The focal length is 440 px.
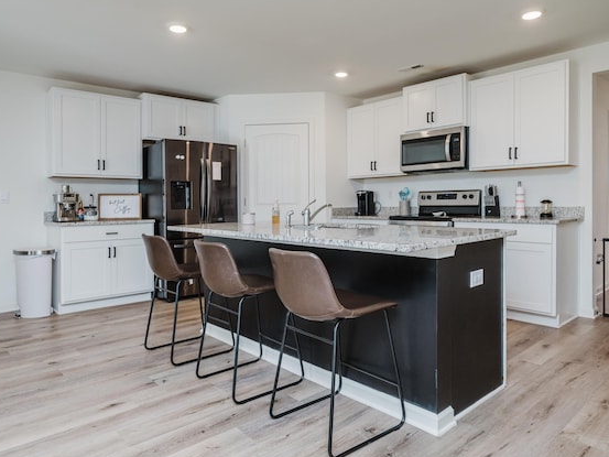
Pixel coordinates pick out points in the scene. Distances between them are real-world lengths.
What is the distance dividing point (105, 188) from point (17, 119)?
1.05 metres

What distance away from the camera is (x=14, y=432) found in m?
2.12

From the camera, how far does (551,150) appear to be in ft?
12.5

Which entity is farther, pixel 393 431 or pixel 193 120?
pixel 193 120

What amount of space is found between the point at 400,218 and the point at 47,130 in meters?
3.84

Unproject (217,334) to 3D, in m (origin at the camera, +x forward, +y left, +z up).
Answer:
(3.52, 0.69, -0.84)

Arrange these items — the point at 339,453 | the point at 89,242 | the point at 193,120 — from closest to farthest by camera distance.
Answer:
the point at 339,453 → the point at 89,242 → the point at 193,120

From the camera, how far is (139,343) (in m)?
3.41

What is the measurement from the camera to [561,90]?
146 inches

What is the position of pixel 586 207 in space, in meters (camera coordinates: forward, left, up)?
(3.91, -2.56, 0.19)

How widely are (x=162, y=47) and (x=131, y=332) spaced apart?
8.03ft

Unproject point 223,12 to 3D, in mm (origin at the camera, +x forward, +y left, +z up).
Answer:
(3178, 584, 1551)

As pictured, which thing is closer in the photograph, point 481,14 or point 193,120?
point 481,14

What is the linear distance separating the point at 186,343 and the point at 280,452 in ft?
5.64

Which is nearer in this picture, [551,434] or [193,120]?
[551,434]

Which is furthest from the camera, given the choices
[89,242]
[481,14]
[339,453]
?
[89,242]

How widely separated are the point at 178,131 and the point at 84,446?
3.93m

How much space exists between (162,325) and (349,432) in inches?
92.7

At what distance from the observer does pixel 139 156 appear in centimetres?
503

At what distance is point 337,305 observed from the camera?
1844 mm

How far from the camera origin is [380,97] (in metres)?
5.61

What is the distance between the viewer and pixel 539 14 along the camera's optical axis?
3141 mm

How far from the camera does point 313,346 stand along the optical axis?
2.66 metres
